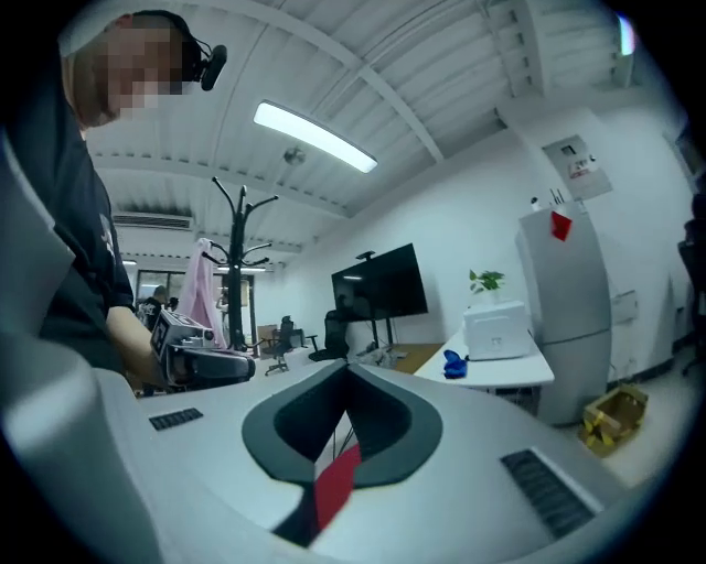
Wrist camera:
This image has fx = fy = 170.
line length point (367, 279) to the rack at (236, 255)	1.5 m
depth reading for point (214, 196)	1.9 m
point (214, 196) / point (266, 134) distance	1.3 m
